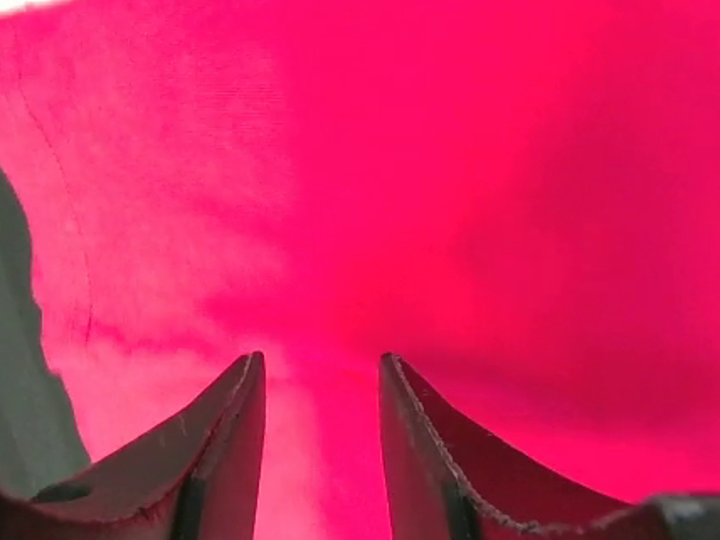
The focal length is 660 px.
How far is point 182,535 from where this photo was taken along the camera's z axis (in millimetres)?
66

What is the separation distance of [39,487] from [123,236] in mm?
153

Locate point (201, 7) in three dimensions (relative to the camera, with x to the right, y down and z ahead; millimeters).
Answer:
(-39, -64, 162)

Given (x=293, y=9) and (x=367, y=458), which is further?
(x=367, y=458)

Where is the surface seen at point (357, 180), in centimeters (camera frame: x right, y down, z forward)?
(-0.1, -2.1, 16.0)

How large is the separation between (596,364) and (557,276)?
0.073 feet

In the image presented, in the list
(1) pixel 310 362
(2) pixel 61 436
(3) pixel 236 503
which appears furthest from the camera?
(2) pixel 61 436

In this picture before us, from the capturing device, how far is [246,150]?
0.561 ft

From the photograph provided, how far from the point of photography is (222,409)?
105 millimetres

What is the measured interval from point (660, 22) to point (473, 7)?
0.115ft

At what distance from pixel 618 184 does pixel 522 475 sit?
7.8 cm

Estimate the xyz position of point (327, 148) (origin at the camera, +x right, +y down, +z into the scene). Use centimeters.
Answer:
(-0.8, -2.9, 16.0)

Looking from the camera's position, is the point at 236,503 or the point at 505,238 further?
the point at 505,238

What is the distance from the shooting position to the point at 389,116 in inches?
5.97

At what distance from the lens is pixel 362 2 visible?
0.14 m

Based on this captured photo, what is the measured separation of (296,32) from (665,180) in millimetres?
86

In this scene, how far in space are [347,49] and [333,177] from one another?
30mm

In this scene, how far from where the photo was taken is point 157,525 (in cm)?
5.9

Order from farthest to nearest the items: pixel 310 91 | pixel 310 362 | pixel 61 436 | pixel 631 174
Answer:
pixel 61 436 → pixel 310 362 → pixel 310 91 → pixel 631 174

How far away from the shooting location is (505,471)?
0.08m

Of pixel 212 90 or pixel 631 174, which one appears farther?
pixel 212 90

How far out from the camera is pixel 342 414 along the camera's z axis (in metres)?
0.18

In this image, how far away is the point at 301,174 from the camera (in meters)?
0.17
